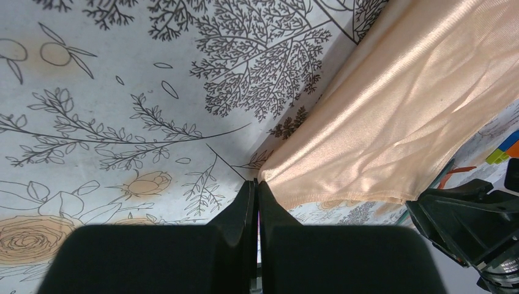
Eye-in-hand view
Right now, the blue block located at (502, 147) is 0.424 m from the gripper tips.
